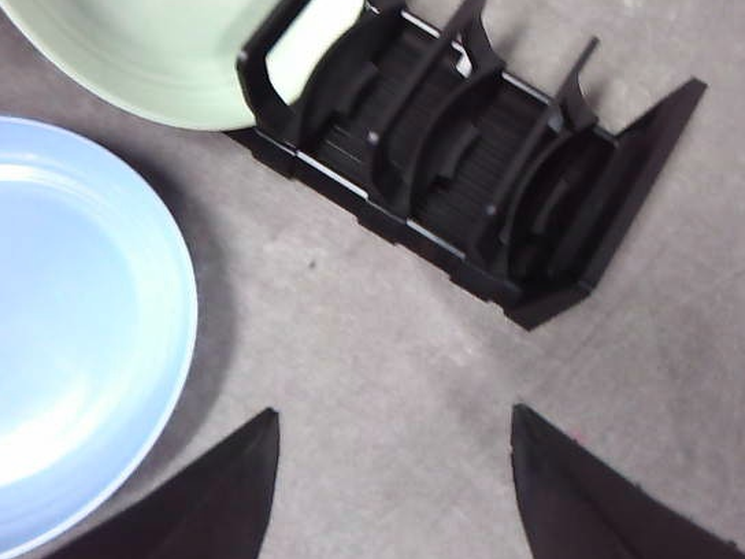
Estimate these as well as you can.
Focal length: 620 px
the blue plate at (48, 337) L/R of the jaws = left
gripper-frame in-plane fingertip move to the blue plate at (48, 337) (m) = left by 0.161 and down by 0.057
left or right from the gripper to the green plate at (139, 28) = left
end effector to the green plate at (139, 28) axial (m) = 0.198
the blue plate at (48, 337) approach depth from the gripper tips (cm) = 15.4
